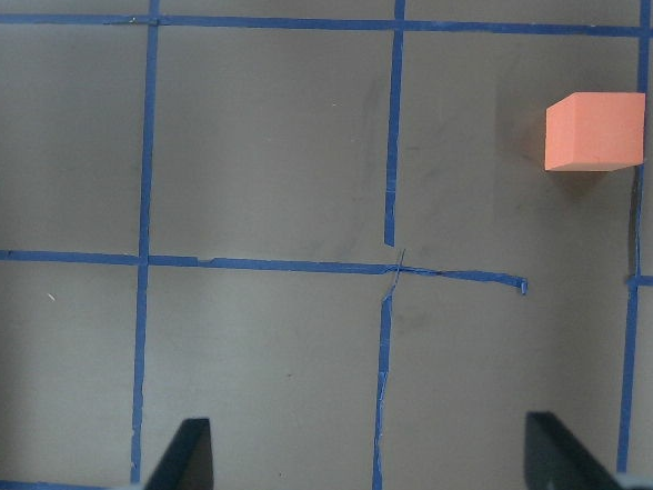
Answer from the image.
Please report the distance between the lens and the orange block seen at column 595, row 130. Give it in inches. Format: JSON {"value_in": 17.3}
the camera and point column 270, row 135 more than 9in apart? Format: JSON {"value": true}
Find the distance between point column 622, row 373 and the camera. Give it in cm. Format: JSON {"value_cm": 50.4}
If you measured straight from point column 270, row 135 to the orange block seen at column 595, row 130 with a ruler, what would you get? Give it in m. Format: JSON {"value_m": 0.295}
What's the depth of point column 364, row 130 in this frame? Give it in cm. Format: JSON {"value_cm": 50.7}
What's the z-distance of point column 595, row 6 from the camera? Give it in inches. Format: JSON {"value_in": 19.5}
